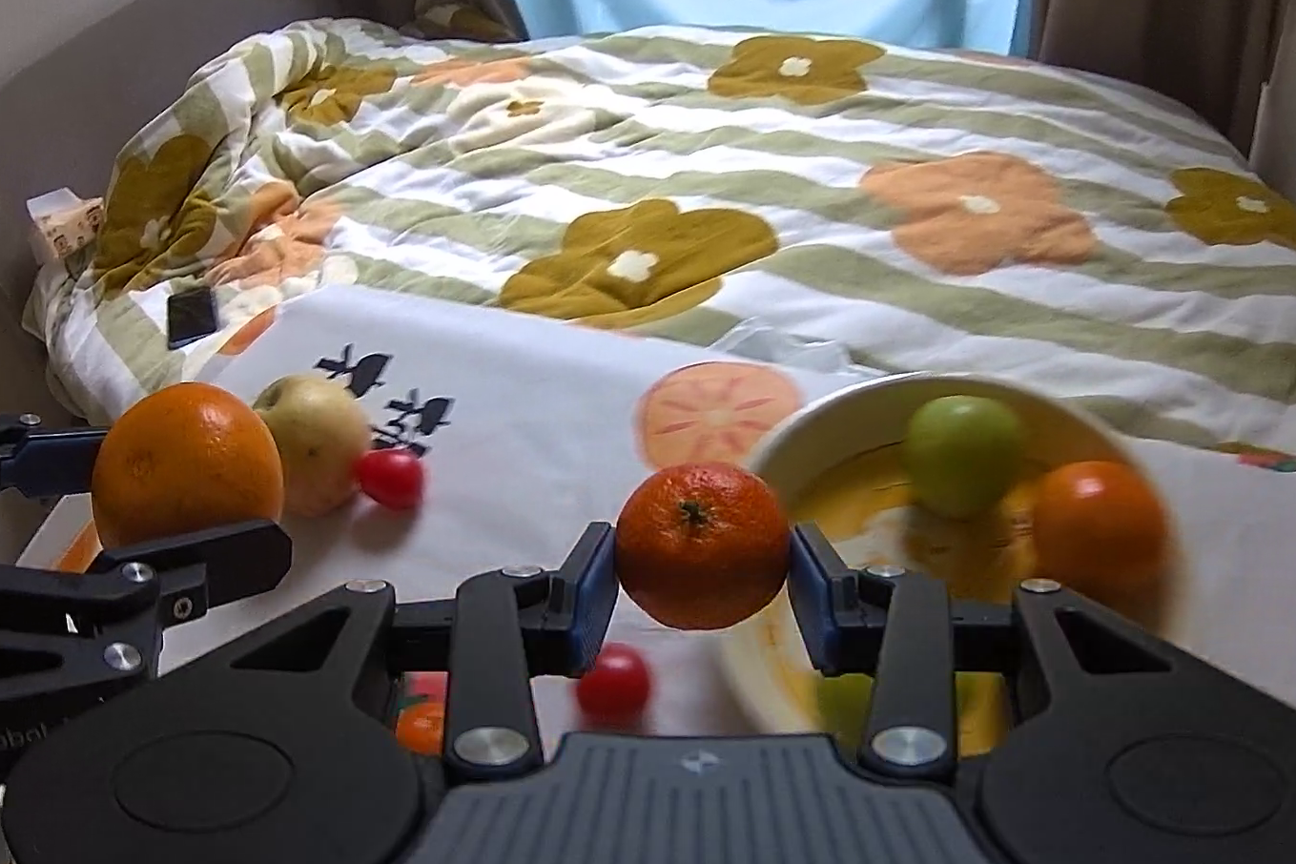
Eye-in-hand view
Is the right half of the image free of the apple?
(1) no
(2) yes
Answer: 2
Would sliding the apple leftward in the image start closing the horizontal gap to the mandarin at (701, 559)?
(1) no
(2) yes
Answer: 1
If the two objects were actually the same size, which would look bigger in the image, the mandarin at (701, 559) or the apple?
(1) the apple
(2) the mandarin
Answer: 2
